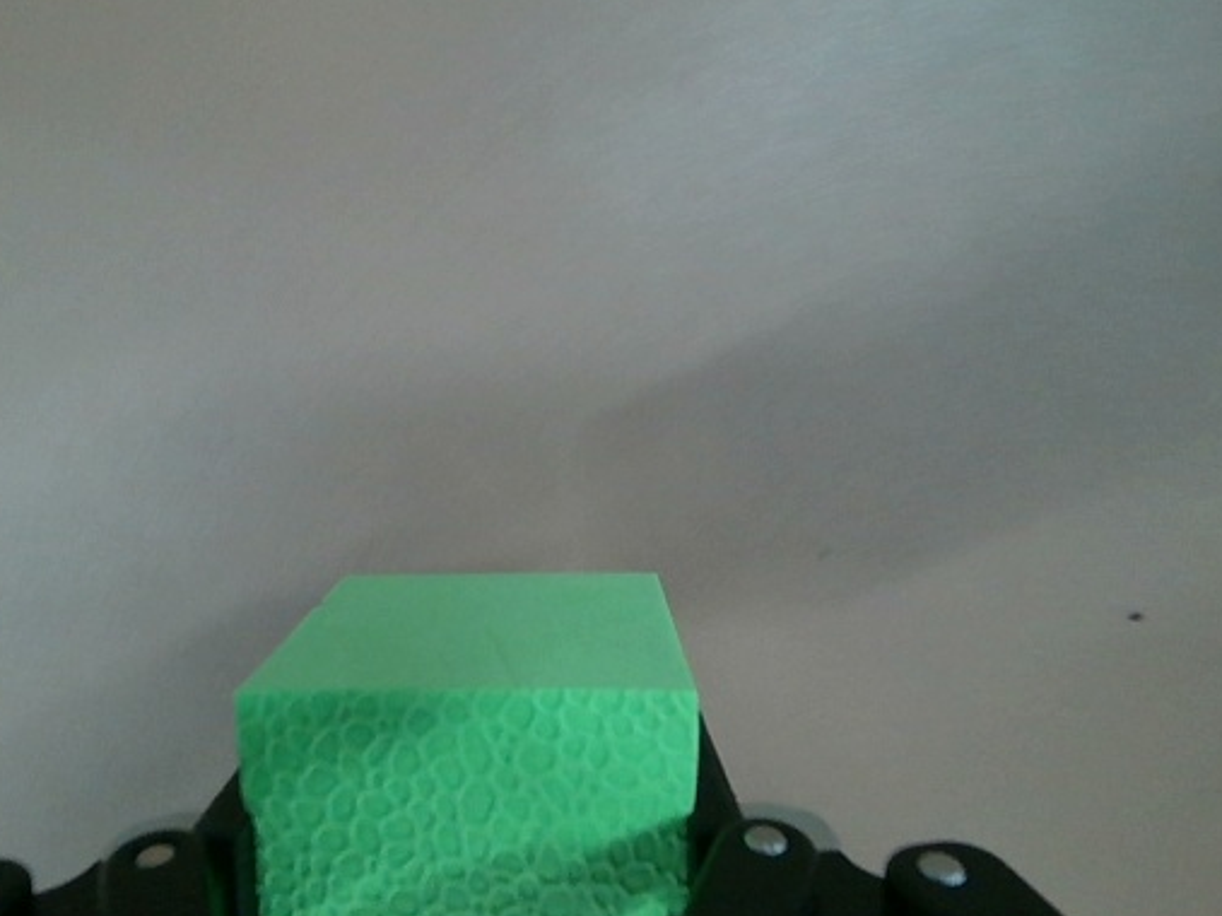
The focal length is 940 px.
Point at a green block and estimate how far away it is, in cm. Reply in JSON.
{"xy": [471, 746], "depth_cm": 11.9}
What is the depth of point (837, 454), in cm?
26.4
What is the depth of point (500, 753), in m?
0.119
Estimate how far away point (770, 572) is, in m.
0.269
